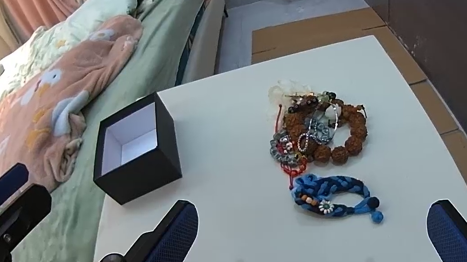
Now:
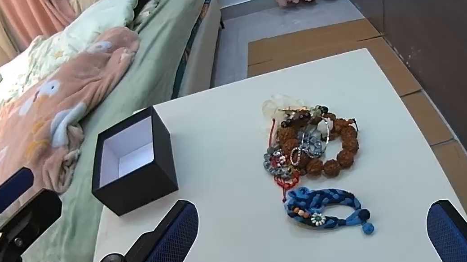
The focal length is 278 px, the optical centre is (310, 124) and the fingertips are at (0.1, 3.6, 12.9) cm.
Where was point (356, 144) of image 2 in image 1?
[364, 131]
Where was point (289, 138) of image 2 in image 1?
[297, 124]
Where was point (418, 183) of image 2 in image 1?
[427, 172]
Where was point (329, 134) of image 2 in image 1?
[337, 120]
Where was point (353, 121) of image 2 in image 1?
[361, 107]
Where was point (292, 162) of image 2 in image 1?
[299, 148]
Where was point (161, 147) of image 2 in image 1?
[165, 133]
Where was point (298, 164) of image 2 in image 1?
[305, 150]
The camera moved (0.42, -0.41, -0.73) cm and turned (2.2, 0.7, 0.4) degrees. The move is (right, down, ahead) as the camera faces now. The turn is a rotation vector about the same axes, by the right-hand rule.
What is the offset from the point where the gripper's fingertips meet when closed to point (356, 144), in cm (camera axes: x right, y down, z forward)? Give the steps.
Same point in image 1: (364, 131)
Lens distortion: small
Corrected for the turn = (364, 131) rotated by (-2.2, -0.7, -0.4) degrees = (361, 141)
Parallax in x = 361 - 356 = 5 px, too small to triangulate
Depth by eye ≈ 30.1 cm
Right of the camera = (x - centre x) · depth / focal length = (356 - 310) · 30.1 / 278 = 5.0 cm
Down from the camera = (y - centre y) · depth / focal length = (144 - 124) · 30.1 / 278 = 2.2 cm
Offset = (right, down, depth) - fingertips = (5.0, 2.2, 30.1) - (0.1, 3.6, 12.9) = (4.9, -1.4, 17.2) cm
Would the fingertips close on that exact spot? no
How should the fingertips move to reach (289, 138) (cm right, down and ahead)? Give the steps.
Same point in image 1: (297, 124)
Lens distortion: small
Corrected for the turn = (297, 124) rotated by (-2.2, -0.7, -0.4) degrees = (294, 135)
Parallax in x = 294 - 289 = 5 px, too small to triangulate
Depth by eye ≈ 30.7 cm
Right of the camera = (x - centre x) · depth / focal length = (289 - 310) · 30.7 / 278 = -2.3 cm
Down from the camera = (y - centre y) · depth / focal length = (138 - 124) · 30.7 / 278 = 1.5 cm
Offset = (right, down, depth) - fingertips = (-2.3, 1.5, 30.7) - (0.1, 3.6, 12.9) = (-2.4, -2.1, 17.8) cm
Would the fingertips close on that exact spot? no
